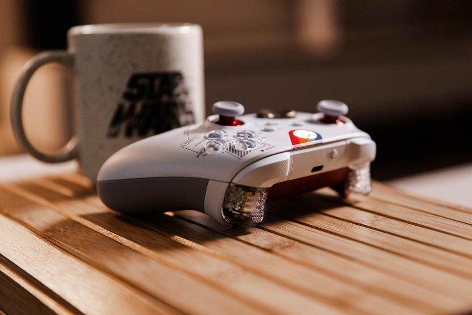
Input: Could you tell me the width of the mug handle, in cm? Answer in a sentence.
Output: I'd put it at 4.5 cm.
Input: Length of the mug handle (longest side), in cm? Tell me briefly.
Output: 6.8 cm or so.
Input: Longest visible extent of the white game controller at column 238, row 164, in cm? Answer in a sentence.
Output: I'd put the white game controller at column 238, row 164 at 15.3 cm.
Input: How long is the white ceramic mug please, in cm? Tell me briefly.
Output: Roughly 12.9 cm.
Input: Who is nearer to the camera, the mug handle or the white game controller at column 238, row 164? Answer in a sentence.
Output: The white game controller is closer.
